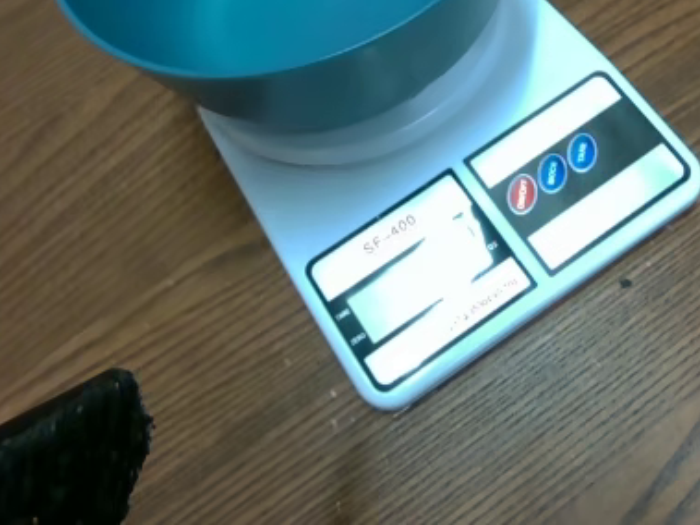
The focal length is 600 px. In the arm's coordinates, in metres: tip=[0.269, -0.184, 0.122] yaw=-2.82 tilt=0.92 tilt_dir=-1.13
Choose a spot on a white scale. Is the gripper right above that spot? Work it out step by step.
White scale: pixel (444, 211)
Going straight down, the gripper lands at: (490, 450)
Gap right in the picture ≈ -0.014 m
Gap up in the picture ≈ 0.083 m
Picture right, in the arm's axes = (cos(yaw), sin(yaw)) = (cos(-2.82), sin(-2.82)) = (-0.949, -0.316)
Picture up, in the arm's axes = (-sin(yaw), cos(yaw)) = (0.316, -0.949)
Move = gap right × picture right + gap up × picture up = -0.014 × (-0.949, -0.316) + 0.083 × (0.316, -0.949) = (0.040, -0.074) m
Goal = tip + move = (0.269, -0.184) + (0.040, -0.074) = (0.309, -0.258) m
Distance to move = √(0.040² + (-0.074)²) = 0.084 m
Lined up (within 0.02 m)? 0.084 ≥ 0.02, so no
